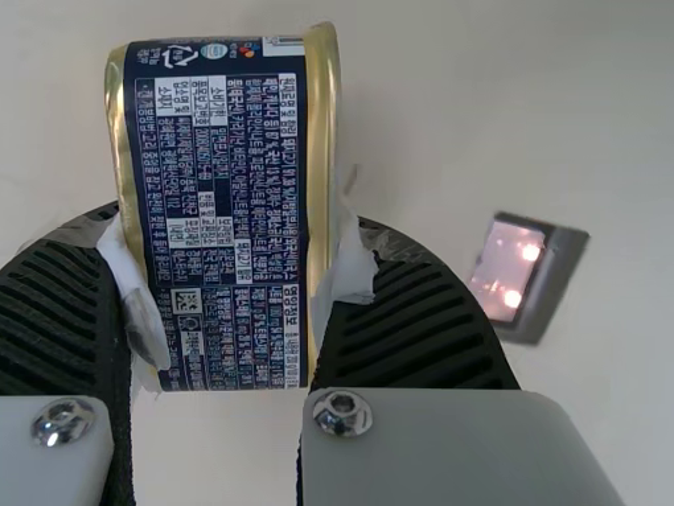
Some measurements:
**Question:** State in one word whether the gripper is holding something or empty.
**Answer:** Holding

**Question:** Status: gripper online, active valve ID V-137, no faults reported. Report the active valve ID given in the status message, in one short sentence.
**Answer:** The active valve ID is V-137.

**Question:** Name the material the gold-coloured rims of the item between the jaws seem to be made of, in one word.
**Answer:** Metal

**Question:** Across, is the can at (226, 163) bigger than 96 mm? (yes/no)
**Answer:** No.

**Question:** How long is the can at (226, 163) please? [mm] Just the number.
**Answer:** 77

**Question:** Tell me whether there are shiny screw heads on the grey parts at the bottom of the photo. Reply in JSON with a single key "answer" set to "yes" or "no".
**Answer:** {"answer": "yes"}

